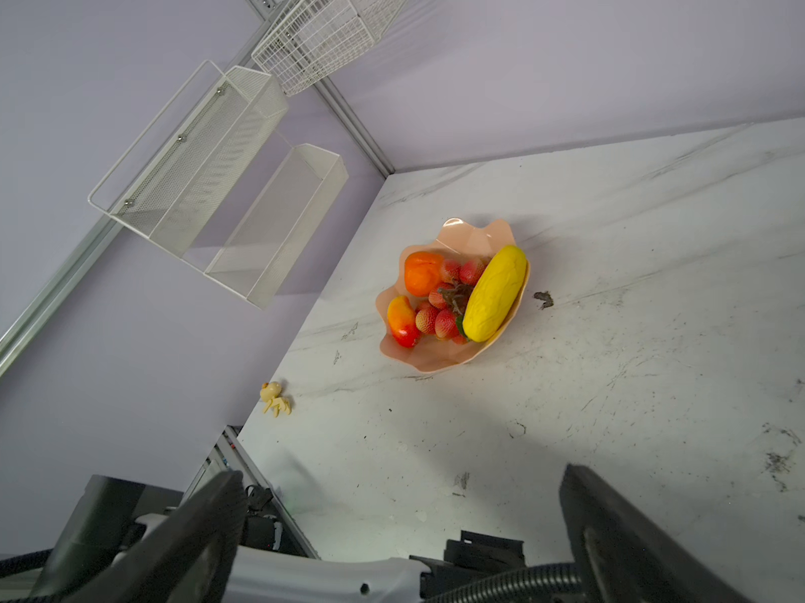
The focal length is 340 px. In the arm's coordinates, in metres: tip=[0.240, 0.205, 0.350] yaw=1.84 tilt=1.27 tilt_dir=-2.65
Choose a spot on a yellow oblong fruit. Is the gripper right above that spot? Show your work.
Yellow oblong fruit: pixel (500, 283)
Going straight down, the gripper lands at: (615, 569)
Error right in the picture ≈ -0.009 m
Error up in the picture ≈ 0.253 m
Picture right, in the arm's axes = (cos(yaw), sin(yaw)) = (cos(1.84), sin(1.84)) = (-0.266, 0.964)
Picture up, in the arm's axes = (-sin(yaw), cos(yaw)) = (-0.964, -0.266)
Move = error right × picture right + error up × picture up = -0.009 × (-0.266, 0.964) + 0.253 × (-0.964, -0.266) = (-0.241, -0.076) m
Target = tip + move = (0.240, 0.205) + (-0.241, -0.076) = (-0.001, 0.129) m
Distance to move = √((-0.241)² + (-0.076)²) = 0.253 m
Lined up (within 0.02 m)? 0.253 ≥ 0.02, so no
